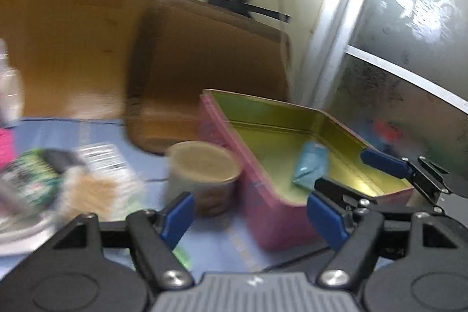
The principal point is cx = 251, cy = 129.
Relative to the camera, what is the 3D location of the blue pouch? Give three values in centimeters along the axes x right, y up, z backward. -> (9.0, -5.1, -43.8)
